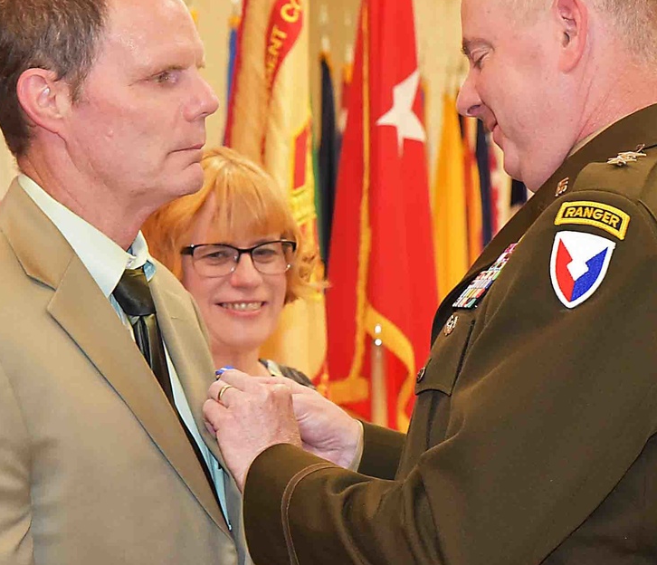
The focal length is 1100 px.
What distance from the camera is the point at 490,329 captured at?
1.26m

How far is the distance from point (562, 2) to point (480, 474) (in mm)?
606

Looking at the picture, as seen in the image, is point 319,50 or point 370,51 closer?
point 370,51

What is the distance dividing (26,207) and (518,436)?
0.74m

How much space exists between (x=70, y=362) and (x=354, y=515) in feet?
1.34

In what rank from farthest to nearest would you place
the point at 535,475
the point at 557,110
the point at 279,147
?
the point at 279,147
the point at 557,110
the point at 535,475

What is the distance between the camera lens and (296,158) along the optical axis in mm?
3411

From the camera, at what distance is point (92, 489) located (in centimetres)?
137

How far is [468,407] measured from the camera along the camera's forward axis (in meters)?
1.25

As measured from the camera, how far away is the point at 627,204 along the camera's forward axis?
124cm

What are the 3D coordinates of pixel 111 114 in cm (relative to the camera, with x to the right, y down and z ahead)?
(-31, -24, 154)

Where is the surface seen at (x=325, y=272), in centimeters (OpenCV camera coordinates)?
(-1, -4, 434)

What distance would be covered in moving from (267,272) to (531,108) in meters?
1.26

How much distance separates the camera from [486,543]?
1.21 meters

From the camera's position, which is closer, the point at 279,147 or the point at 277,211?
the point at 277,211

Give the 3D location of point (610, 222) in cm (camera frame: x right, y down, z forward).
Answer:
(31, -7, 123)

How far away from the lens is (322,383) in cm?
353

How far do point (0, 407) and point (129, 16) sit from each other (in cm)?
58

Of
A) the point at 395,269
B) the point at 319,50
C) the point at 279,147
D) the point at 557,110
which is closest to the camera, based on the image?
the point at 557,110

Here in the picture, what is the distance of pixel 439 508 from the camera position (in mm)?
1241

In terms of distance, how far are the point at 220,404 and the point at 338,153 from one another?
301cm

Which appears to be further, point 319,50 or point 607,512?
point 319,50

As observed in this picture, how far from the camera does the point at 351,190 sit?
4142mm
